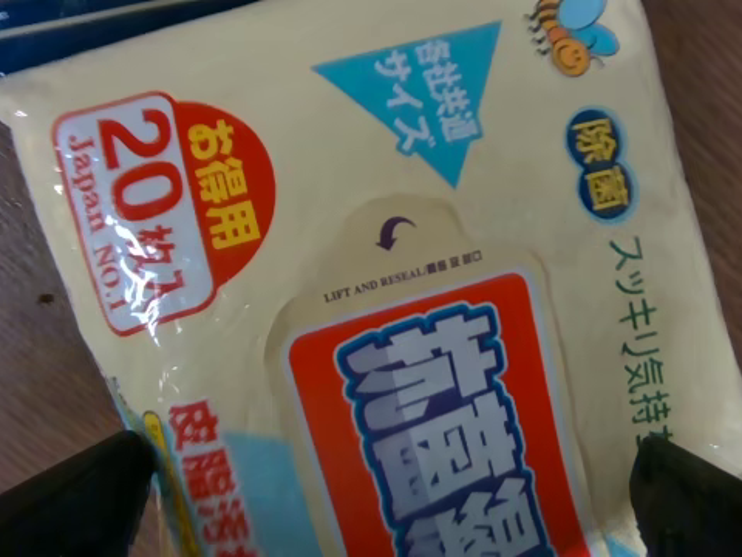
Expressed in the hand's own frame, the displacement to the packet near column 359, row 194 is 0.005 m left, 0.048 m up and 0.012 m forward.
